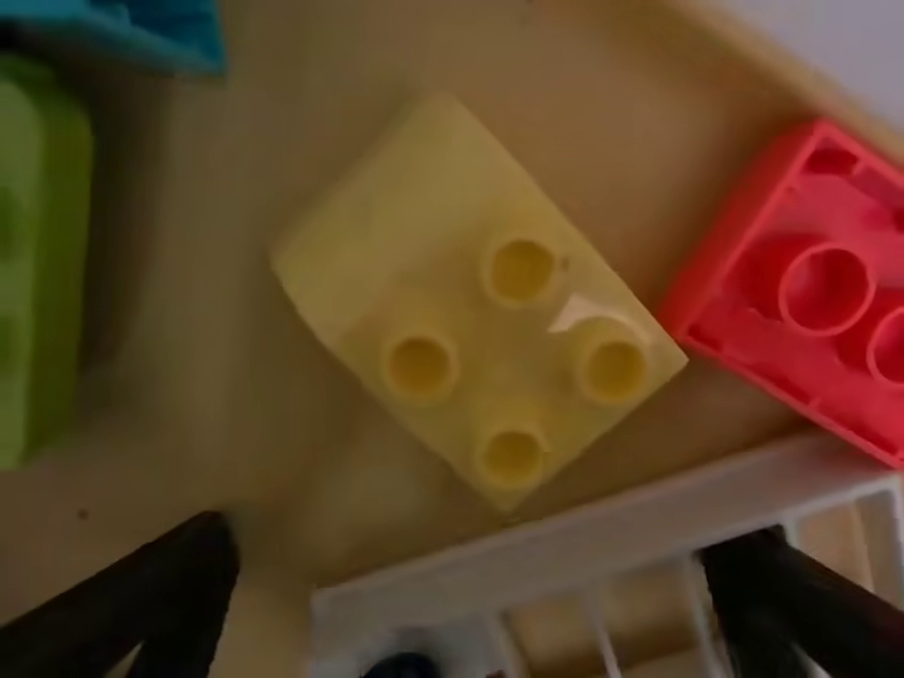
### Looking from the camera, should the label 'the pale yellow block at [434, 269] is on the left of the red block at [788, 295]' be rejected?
no

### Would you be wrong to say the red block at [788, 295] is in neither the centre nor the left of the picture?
no

